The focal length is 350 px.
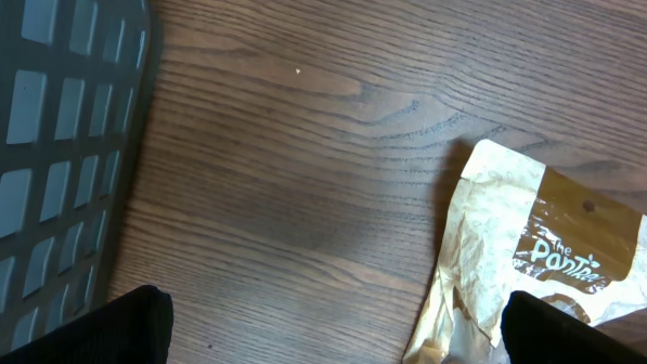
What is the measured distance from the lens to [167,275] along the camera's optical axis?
0.868 feet

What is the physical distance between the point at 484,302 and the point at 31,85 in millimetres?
242

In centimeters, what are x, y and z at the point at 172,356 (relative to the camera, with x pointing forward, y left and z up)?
(27.4, 11.7, -13.6)

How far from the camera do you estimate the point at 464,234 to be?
0.210m

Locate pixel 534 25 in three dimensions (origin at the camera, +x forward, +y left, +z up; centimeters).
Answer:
(22.8, -14.0, 10.4)

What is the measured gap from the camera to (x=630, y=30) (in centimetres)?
22.5

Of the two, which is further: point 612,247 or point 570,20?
point 570,20

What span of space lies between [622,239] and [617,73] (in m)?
0.113

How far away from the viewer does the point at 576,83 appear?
23.1 cm

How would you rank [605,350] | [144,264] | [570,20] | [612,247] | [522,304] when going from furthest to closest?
1. [144,264]
2. [570,20]
3. [612,247]
4. [522,304]
5. [605,350]

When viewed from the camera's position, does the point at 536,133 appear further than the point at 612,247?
Yes

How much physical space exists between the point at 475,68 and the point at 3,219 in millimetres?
261

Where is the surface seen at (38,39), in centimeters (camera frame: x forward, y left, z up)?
(13.0, 10.4, 5.2)

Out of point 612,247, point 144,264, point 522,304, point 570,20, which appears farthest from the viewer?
point 144,264

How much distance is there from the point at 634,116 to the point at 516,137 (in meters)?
0.081

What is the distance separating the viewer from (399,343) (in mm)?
264

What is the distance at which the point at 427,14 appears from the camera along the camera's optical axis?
0.755ft

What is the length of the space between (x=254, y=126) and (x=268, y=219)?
2.62 inches

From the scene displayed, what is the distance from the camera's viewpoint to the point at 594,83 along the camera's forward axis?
0.757ft

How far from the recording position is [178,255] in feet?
0.858

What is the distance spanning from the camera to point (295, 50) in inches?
9.34

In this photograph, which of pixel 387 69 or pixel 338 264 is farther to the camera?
pixel 338 264

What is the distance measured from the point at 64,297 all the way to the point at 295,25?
21.7 cm
